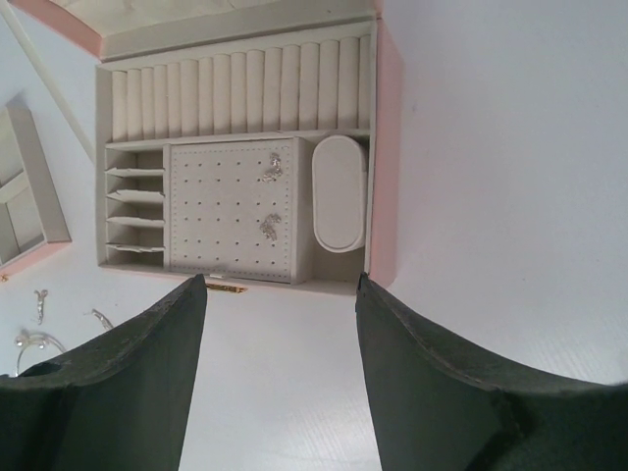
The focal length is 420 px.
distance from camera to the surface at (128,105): 32.7 centimetres
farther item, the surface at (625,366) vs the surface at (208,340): The surface at (208,340)
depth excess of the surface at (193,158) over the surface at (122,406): 23.6 centimetres
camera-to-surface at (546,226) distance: 30.1 centimetres
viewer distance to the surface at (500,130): 30.6 centimetres
